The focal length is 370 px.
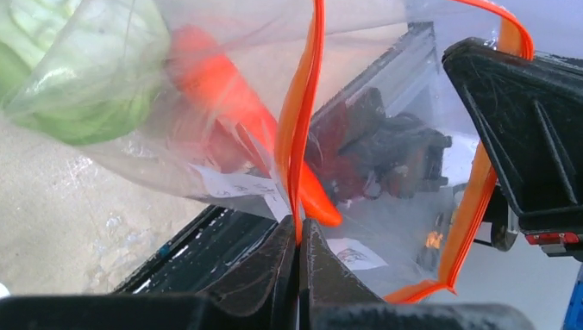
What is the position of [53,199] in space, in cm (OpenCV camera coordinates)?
(-18.2, 2.6, 29.9)

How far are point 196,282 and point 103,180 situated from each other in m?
0.143

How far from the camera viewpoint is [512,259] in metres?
2.190

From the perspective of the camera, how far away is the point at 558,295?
2.169 m

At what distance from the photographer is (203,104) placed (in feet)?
1.028

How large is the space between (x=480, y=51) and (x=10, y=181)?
311 millimetres

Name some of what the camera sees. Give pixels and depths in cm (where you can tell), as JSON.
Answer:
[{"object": "zipper", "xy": [304, 108]}, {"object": "cabbage", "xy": [71, 51], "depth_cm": 25.9}, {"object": "carrot", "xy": [221, 95]}]

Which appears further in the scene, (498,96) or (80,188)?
(80,188)

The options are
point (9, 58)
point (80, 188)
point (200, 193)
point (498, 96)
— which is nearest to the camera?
point (498, 96)

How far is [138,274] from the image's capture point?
0.360m

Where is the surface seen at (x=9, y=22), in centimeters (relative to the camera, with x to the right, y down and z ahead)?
(-17.3, -8.8, 24.0)

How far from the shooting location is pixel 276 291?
7.7 centimetres

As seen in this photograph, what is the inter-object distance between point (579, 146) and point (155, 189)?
324mm

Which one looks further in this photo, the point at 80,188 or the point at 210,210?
the point at 210,210

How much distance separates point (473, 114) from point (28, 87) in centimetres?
26.8

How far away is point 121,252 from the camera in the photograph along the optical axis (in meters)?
0.345

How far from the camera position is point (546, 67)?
0.427 ft

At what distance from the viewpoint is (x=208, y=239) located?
402mm
